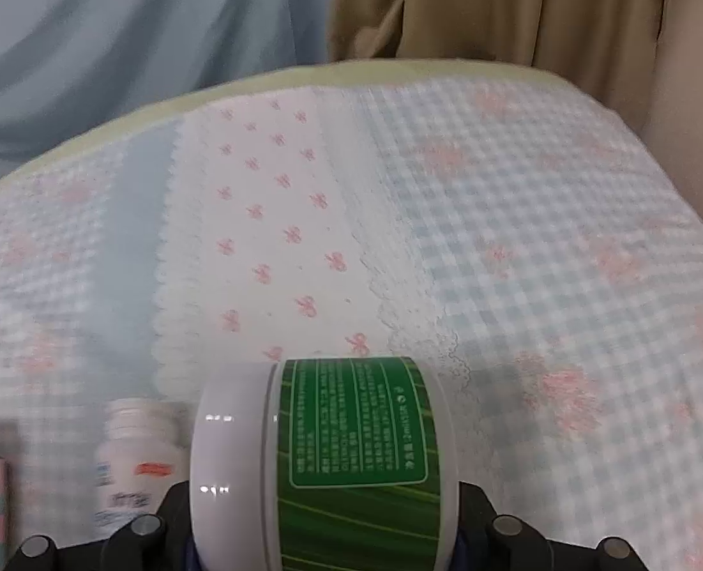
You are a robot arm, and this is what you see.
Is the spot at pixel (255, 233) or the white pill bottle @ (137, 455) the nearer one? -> The white pill bottle @ (137, 455)
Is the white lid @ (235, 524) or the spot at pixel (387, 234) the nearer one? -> The white lid @ (235, 524)
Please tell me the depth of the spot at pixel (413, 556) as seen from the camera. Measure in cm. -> ~6.5 cm
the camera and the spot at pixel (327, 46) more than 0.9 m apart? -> No
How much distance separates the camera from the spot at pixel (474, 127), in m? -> ~0.329 m
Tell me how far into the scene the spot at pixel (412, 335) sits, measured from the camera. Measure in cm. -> ~21.9 cm
